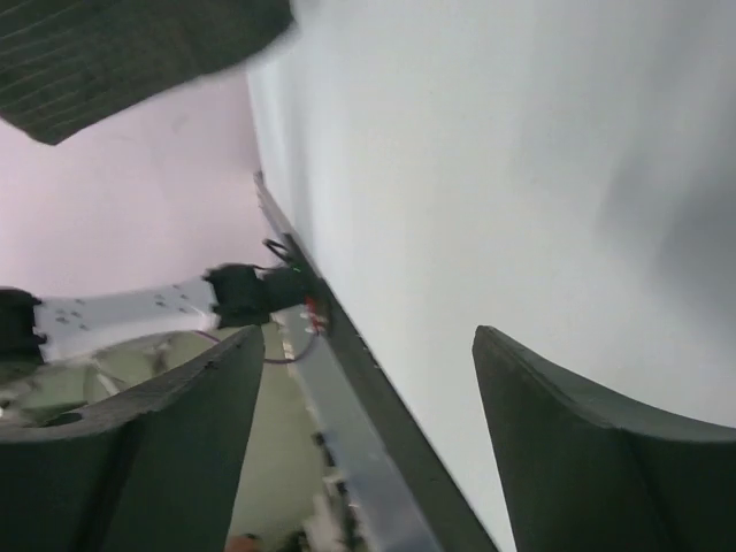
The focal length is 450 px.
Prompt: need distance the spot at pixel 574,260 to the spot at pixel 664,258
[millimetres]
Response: Around 41 millimeters.

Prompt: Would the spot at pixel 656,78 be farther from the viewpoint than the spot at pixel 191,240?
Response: No.

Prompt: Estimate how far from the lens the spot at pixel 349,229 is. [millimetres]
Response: Around 453 millimeters.

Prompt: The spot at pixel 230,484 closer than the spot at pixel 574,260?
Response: Yes.

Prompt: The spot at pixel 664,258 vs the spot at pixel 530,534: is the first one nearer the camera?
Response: No.

